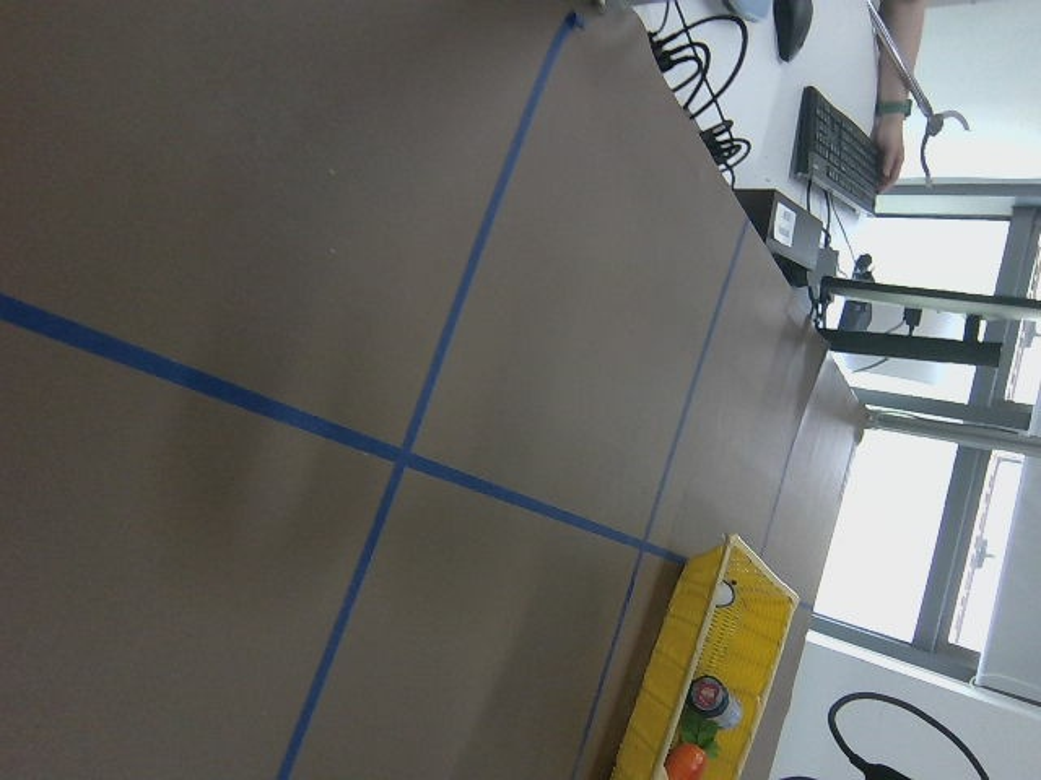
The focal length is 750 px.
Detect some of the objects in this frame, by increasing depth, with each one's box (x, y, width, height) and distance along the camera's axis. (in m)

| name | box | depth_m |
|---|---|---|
| yellow plastic basket | [612, 535, 185, 245] | 1.026 |
| black power supply box | [734, 188, 89, 98] | 1.100 |
| black keyboard | [792, 86, 86, 128] | 1.290 |

